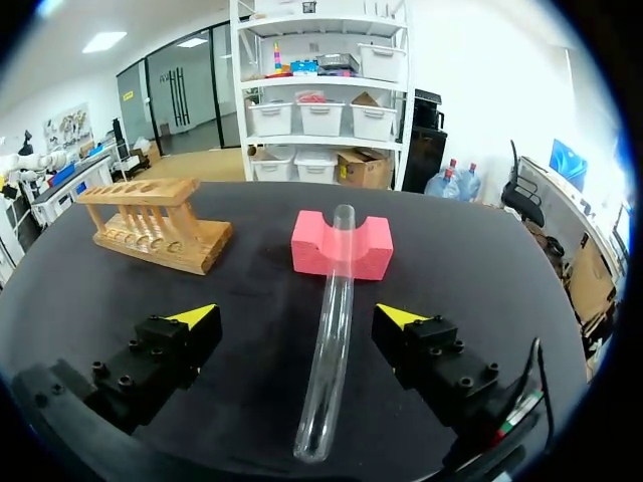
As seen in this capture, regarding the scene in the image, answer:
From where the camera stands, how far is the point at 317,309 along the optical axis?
0.514ft

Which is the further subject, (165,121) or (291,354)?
(165,121)

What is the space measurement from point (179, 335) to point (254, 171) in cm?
162.9

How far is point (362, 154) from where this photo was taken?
57.65 inches

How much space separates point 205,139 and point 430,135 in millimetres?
3251

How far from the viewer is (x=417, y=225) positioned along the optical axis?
242 millimetres

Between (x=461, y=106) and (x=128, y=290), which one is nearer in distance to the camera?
(x=128, y=290)

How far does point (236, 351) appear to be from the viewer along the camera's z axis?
127 mm

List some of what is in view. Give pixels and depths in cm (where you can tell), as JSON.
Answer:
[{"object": "clear glass test tube", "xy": [331, 346]}, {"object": "wooden rack", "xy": [151, 223], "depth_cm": 21.4}, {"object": "pink foam block", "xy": [374, 258], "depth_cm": 16.3}]

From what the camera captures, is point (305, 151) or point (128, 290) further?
point (305, 151)

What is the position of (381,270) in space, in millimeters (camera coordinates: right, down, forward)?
(64, 31, 169)

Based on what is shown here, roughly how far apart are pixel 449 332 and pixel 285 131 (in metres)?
1.441

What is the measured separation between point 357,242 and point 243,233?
12.6cm

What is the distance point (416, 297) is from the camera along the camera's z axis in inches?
6.31

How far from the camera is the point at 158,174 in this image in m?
2.494

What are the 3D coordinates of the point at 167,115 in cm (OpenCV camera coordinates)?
(-241.8, -205.7, 271.4)

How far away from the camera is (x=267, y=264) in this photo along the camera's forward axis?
19.5cm

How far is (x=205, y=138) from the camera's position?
3006mm
